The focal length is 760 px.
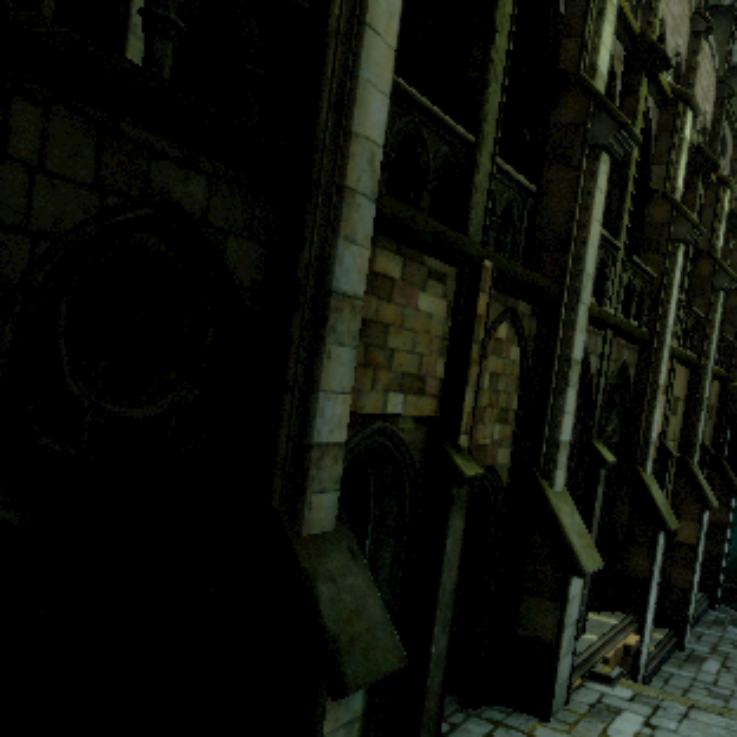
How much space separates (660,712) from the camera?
458 inches

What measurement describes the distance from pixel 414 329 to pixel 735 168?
1423 inches

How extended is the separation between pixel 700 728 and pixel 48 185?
11628 mm

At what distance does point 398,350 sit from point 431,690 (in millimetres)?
4356

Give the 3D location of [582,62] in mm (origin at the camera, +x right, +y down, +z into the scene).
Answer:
(3329, -4687, 11656)

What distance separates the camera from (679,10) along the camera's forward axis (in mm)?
26806

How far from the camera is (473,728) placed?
1070 centimetres

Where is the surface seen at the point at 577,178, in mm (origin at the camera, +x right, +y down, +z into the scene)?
(3246, -2914, 11526)

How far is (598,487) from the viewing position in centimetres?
1404

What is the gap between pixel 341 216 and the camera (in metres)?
6.70

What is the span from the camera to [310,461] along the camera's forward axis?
669 centimetres

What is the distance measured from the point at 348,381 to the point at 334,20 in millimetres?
3003

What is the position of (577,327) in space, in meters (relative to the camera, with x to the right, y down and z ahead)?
(3.30, -0.64, 11.57)

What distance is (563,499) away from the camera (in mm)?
11692

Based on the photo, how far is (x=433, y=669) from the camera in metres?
9.26

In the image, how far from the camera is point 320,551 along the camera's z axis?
6.74 metres
